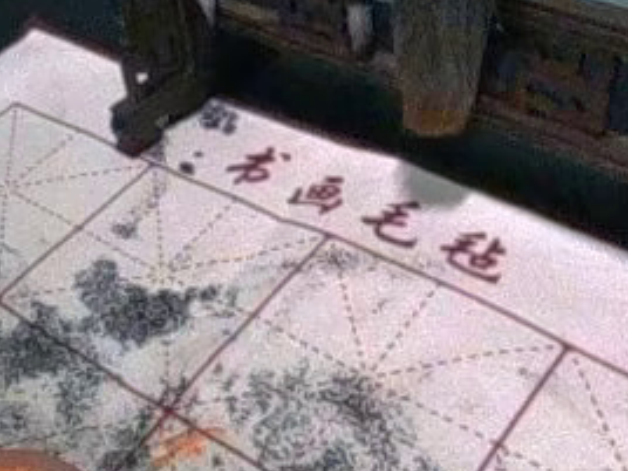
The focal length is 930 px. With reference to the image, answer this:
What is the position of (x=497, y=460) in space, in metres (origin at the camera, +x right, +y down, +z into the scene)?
(0.057, 0.071, 0.296)

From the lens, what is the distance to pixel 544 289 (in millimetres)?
342

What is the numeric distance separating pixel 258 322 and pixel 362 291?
40mm

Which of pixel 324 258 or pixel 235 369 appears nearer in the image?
pixel 235 369

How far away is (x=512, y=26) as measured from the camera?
1.009 ft

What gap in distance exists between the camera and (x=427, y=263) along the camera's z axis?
0.36 meters

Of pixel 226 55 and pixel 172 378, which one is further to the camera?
pixel 226 55

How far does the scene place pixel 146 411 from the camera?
0.32m

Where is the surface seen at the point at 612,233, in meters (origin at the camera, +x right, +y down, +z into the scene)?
(0.111, -0.001, 0.359)

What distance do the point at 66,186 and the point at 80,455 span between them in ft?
0.48

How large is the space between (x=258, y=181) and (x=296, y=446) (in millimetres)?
135

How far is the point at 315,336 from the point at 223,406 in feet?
0.14

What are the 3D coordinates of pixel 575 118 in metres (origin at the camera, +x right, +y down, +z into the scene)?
(0.085, -0.038, 0.314)

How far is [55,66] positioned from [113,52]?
0.03 m

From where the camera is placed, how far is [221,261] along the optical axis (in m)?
0.37

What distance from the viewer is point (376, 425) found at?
0.31m

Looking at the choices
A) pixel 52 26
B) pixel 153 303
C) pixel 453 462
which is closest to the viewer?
pixel 453 462

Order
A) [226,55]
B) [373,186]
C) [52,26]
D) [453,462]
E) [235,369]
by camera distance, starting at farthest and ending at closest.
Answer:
[52,26] > [226,55] > [373,186] > [235,369] > [453,462]

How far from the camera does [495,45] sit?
31.8cm

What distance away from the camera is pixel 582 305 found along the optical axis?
1.103 ft

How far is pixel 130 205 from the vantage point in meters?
0.40

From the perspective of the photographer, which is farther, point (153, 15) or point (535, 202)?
point (153, 15)

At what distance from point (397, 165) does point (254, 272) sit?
0.265 ft
